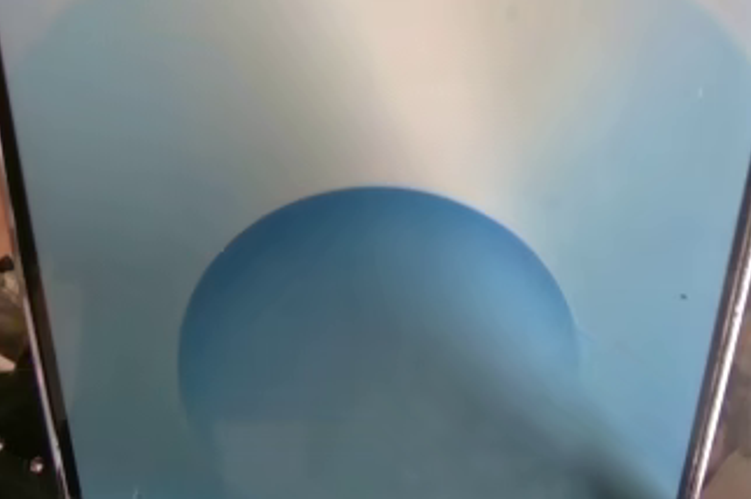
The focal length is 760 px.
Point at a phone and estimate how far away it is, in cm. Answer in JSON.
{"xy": [385, 101], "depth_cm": 6.4}
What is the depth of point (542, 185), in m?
0.067
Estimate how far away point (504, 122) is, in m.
0.065
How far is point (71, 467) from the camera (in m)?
0.080
